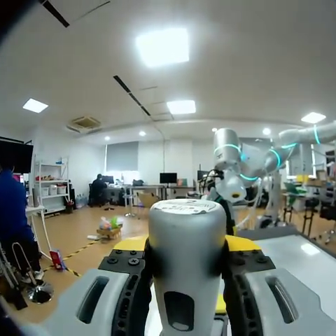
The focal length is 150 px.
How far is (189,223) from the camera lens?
70 mm

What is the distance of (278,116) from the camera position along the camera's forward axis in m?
2.94

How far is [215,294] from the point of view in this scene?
7.2cm

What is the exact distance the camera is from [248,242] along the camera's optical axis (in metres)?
0.08

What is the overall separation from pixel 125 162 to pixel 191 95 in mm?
3646

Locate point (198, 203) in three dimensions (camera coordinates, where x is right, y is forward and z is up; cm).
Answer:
(1.9, 9.2, -2.3)

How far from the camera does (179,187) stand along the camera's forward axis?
4.88m

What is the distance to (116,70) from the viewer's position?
5.973 feet

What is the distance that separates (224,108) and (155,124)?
194.2 cm

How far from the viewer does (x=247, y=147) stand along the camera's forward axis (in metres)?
0.49

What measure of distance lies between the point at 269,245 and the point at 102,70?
2640mm

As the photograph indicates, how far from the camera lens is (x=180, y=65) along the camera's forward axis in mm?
1776

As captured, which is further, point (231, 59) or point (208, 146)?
point (208, 146)

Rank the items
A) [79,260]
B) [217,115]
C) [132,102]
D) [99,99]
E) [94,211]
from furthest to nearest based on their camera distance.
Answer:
[94,211]
[217,115]
[132,102]
[99,99]
[79,260]

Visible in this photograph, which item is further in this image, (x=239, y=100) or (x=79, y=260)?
(x=239, y=100)

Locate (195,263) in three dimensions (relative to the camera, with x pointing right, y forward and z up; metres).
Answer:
(0.013, 0.068, -0.052)

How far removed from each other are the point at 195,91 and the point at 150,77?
0.90 metres
